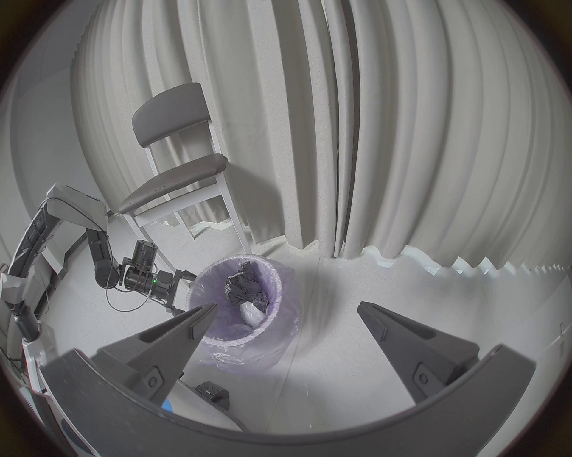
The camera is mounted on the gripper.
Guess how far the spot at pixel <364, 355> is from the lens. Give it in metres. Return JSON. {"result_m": 0.342}
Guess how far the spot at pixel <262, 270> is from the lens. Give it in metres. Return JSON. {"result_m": 0.376}
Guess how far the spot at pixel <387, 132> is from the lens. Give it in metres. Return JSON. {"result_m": 0.344}
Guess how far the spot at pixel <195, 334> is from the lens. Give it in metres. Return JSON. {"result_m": 0.061}
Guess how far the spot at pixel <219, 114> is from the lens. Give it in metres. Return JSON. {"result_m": 0.399}
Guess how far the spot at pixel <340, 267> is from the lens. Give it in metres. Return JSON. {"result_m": 0.604}
